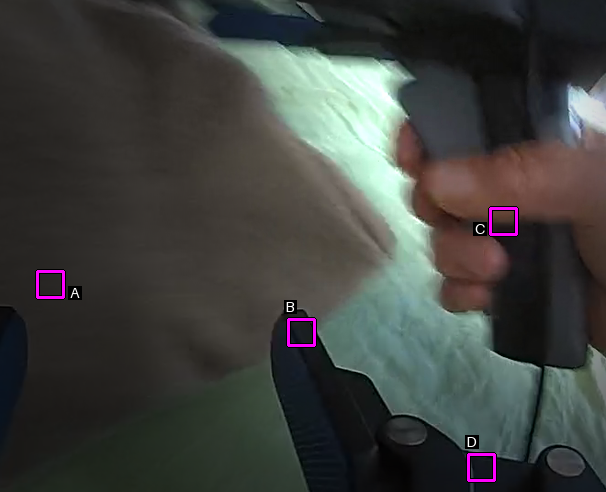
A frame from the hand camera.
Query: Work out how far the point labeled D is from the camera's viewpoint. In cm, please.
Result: ~8.1 cm
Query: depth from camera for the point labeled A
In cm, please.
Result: ~16.2 cm
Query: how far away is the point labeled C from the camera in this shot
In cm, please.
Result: ~16.5 cm
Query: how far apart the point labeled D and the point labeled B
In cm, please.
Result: ~4.3 cm
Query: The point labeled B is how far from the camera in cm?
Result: ~10.7 cm
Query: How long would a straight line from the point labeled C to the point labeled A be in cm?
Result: ~13.9 cm
